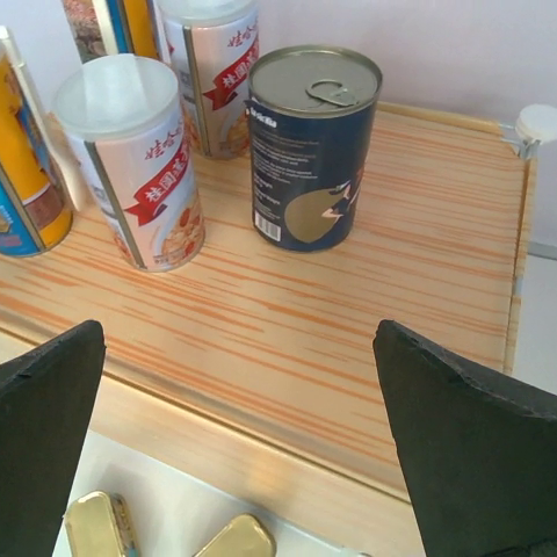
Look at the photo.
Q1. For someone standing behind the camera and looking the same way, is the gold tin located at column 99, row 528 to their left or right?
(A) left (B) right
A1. (A)

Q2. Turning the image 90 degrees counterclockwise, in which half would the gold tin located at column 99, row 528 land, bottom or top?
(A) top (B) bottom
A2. (B)

